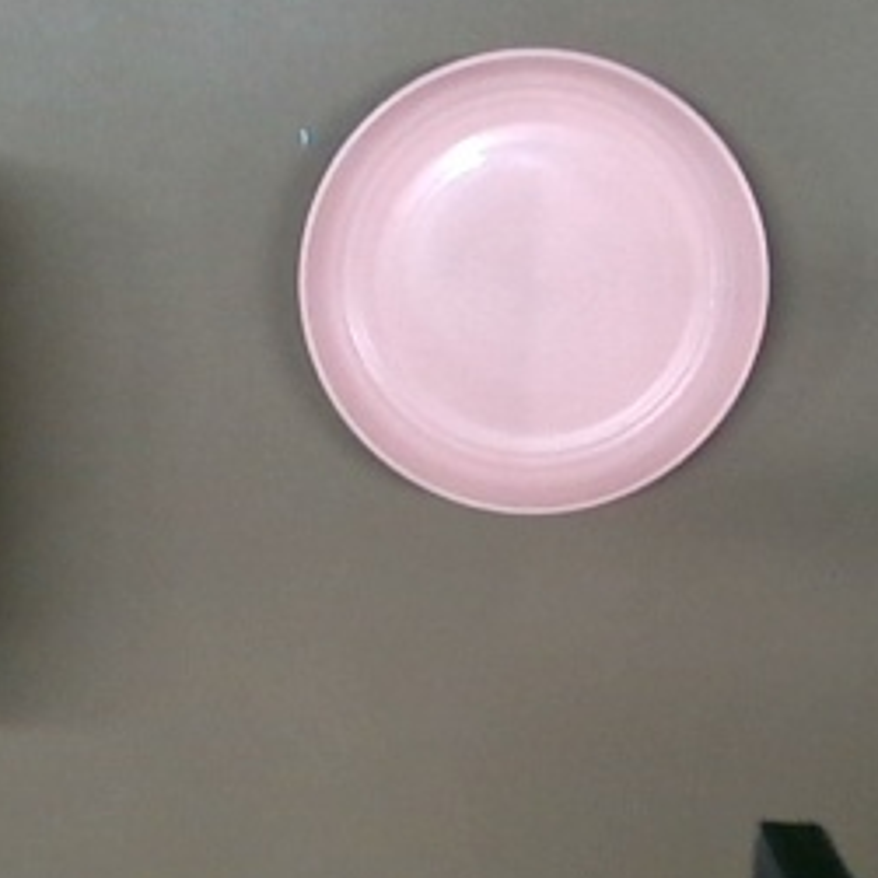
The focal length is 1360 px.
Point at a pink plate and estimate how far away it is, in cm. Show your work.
Position in the image: (533, 278)
Opposite edges: (299, 281), (771, 281)
Size in pixels = 771 - 299 = 472 px
True size ≈ 20.2 cm
Distance = focal length * true size / size in pixels = 1360 * 20.2 / 472 = 58.2 cm
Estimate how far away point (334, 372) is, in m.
0.594
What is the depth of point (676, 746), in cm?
63.9
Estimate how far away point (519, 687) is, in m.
0.638
